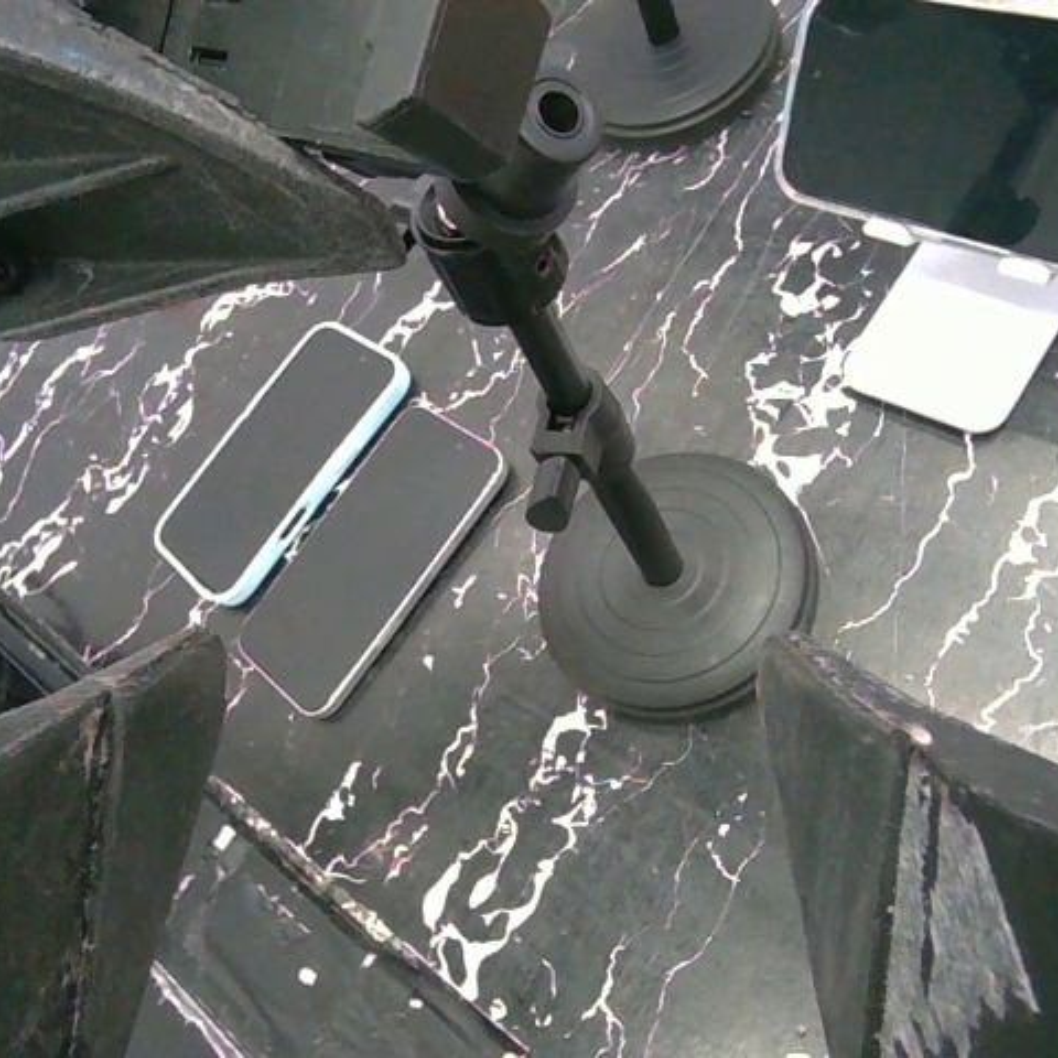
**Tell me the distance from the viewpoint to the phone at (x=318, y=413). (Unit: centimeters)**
I'd say 48.7cm.

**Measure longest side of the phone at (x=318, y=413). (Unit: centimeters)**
I make the phone at (x=318, y=413) about 15.3cm.

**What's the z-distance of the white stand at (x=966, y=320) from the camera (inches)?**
Its depth is about 14.9in.

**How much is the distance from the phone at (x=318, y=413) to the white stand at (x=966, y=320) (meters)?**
0.303m

